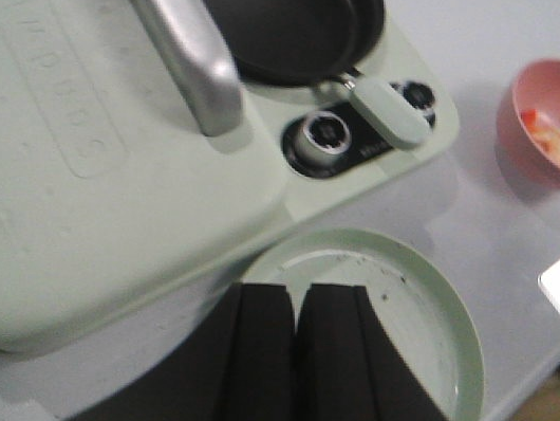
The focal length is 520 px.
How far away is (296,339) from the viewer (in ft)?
0.342

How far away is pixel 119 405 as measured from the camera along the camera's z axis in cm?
7.3

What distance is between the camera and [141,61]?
0.274 metres

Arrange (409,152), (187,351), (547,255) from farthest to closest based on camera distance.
1. (547,255)
2. (409,152)
3. (187,351)

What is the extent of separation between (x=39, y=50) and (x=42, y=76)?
0.015 meters

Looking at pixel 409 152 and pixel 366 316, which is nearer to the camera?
pixel 366 316

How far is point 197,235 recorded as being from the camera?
255mm

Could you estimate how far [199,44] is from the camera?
0.798ft

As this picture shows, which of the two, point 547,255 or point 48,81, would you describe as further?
point 547,255

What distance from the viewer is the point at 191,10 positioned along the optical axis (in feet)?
0.819

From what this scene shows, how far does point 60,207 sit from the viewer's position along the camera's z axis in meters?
0.243

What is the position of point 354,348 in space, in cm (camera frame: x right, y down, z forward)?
(1.3, 2.4, 9.0)

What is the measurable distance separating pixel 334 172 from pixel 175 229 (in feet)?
0.428

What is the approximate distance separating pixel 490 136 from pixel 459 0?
17.8 cm

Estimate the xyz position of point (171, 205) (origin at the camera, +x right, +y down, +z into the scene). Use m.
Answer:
(-0.053, -0.002, 0.254)

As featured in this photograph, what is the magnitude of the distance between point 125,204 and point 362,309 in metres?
0.173

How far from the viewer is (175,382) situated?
79 mm

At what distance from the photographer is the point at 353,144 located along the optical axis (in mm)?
359

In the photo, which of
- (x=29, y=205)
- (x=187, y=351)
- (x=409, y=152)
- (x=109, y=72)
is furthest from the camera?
(x=409, y=152)

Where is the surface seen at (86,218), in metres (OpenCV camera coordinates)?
(-0.089, 0.004, 0.244)

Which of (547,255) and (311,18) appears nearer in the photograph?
(311,18)

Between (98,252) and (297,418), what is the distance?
183mm

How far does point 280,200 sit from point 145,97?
3.43 inches
